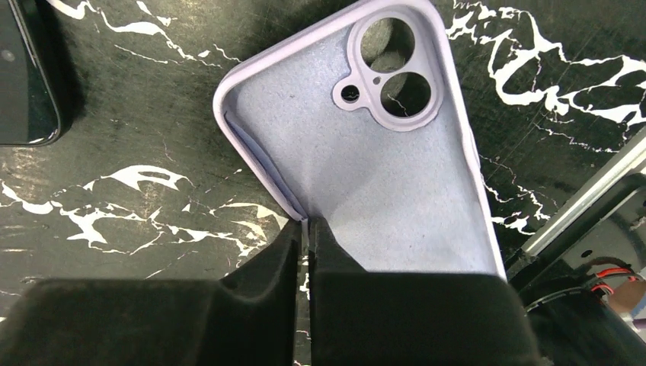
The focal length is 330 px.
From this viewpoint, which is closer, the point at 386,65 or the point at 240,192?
the point at 386,65

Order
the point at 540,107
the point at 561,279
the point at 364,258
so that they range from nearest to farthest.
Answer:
the point at 540,107, the point at 364,258, the point at 561,279

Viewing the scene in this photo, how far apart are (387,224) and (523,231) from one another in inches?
3.32

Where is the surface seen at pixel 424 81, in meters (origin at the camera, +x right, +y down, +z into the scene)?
(0.037, -0.038, 0.121)

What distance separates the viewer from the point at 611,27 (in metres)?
0.122

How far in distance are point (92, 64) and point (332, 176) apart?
91mm

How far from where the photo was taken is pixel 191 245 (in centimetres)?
15.1

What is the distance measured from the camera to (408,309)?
0.032 m

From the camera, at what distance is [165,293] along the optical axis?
3.3 centimetres

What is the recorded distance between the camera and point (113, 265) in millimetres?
152

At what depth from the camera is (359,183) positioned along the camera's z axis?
0.141 m

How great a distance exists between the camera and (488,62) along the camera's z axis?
122 millimetres

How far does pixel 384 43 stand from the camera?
0.112 metres

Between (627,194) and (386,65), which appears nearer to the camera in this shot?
(386,65)

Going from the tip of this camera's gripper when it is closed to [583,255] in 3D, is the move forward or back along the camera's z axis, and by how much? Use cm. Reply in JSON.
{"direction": "forward", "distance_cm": 4.4}

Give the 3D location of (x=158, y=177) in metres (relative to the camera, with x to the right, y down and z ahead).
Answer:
(-0.065, -0.004, 0.130)

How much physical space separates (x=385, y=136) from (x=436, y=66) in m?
0.031

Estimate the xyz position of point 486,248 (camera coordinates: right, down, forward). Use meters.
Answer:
(0.085, 0.033, 0.172)

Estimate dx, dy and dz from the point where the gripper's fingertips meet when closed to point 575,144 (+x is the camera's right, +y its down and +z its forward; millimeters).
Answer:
(124, -37, 2)

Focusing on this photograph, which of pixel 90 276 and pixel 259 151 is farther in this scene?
pixel 90 276

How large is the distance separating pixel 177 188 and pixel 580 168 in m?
0.188

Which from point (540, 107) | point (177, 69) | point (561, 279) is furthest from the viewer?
point (561, 279)

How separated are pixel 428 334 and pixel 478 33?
0.386ft

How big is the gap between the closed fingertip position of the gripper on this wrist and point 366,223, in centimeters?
2.8

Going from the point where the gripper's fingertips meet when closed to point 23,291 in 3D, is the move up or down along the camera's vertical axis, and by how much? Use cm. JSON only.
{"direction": "down", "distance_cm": 3.2}

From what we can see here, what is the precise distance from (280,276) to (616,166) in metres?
0.180

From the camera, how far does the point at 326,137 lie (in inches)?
5.01
